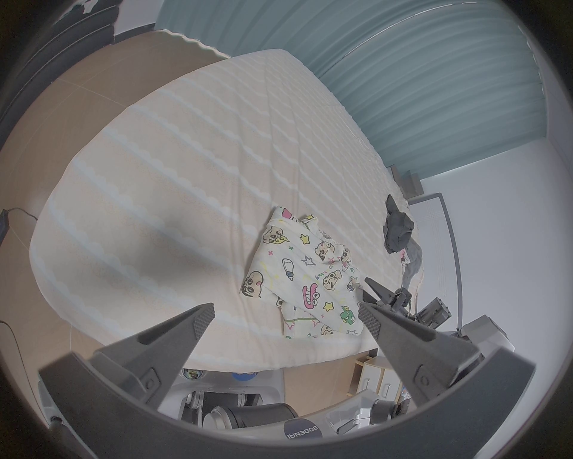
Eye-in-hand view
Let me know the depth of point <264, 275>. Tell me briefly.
Point <264, 275> has a depth from the camera of 23.5 centimetres.
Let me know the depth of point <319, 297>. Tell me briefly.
Point <319, 297> has a depth from the camera of 28.8 centimetres.
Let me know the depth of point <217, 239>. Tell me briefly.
Point <217, 239> has a depth from the camera of 23.6 centimetres.
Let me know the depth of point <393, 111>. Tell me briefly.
Point <393, 111> has a depth from the camera of 100.5 centimetres.
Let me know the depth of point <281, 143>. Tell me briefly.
Point <281, 143> has a depth from the camera of 38.7 centimetres.
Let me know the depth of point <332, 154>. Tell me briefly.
Point <332, 154> has a depth from the camera of 56.9 centimetres.
